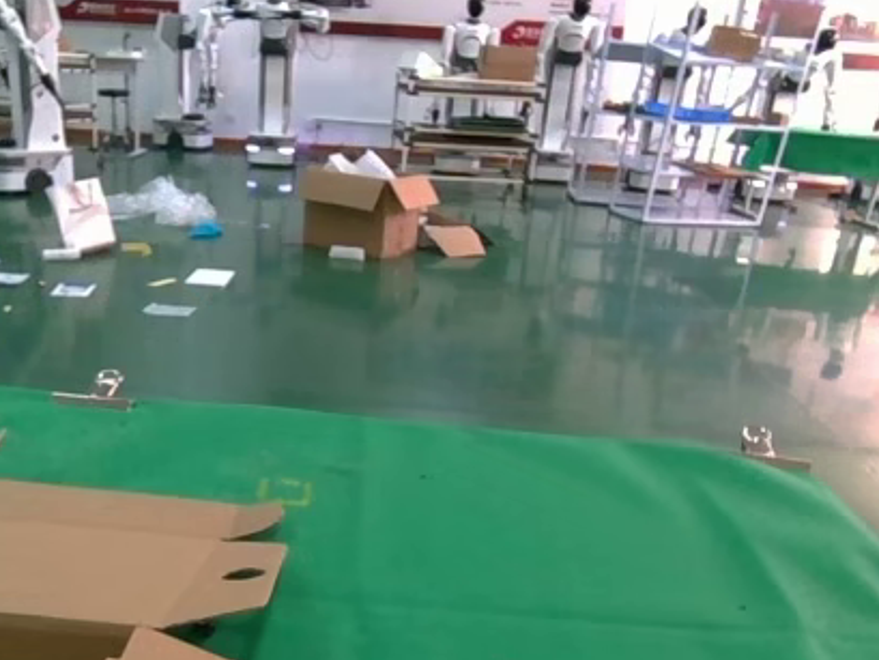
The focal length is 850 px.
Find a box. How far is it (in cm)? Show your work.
Position in the image: (370, 213)
Edges: (305, 209), (417, 219)
Apparent size = sqrt((417 - 305)**2 + (219 - 209)**2) = 112 px
Actual size ~ 56.2 cm
Distance from the camera = focal length * actual size / apparent size = 850 * 56.2 / 112 = 426.5 cm
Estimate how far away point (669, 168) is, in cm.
518.0
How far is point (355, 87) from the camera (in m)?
5.86
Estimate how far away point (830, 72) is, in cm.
496.4
